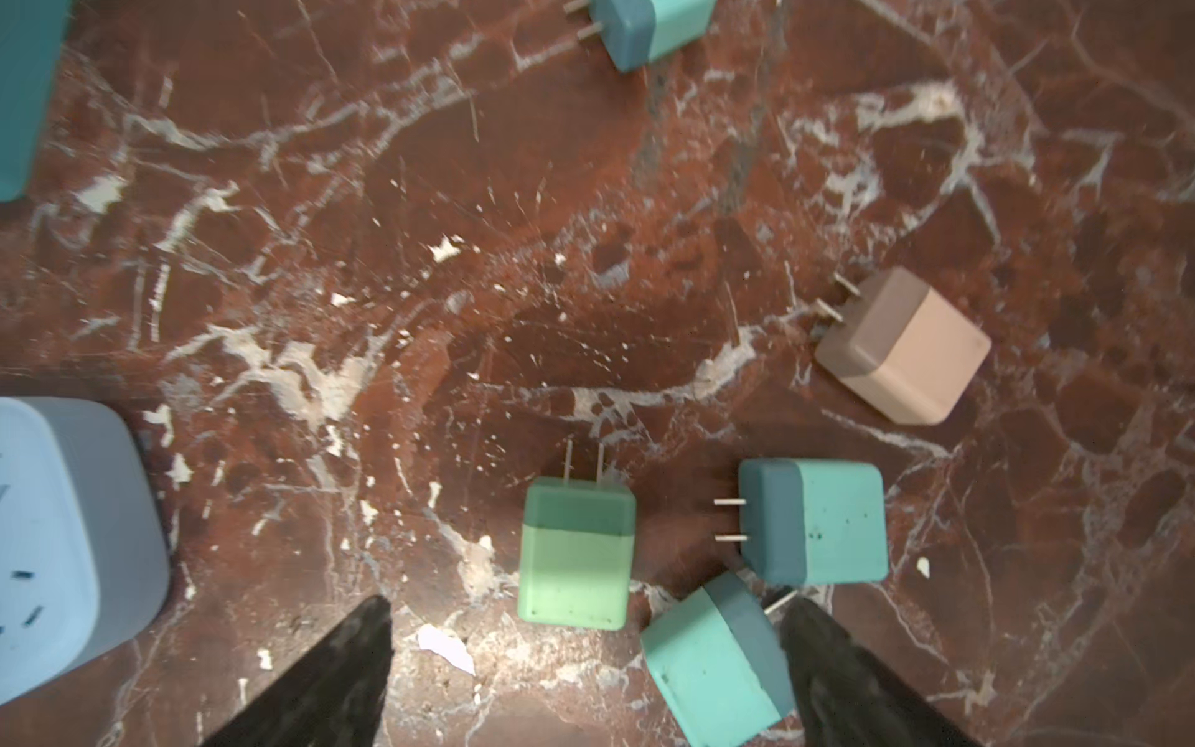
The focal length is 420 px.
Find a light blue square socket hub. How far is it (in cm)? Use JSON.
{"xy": [811, 515], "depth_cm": 15.4}
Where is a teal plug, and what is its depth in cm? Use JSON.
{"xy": [645, 29], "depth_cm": 17.6}
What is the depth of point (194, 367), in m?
0.184
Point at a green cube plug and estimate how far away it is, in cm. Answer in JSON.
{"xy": [579, 515], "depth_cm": 15.5}
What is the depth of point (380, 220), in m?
0.191
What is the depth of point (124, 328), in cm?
18.5
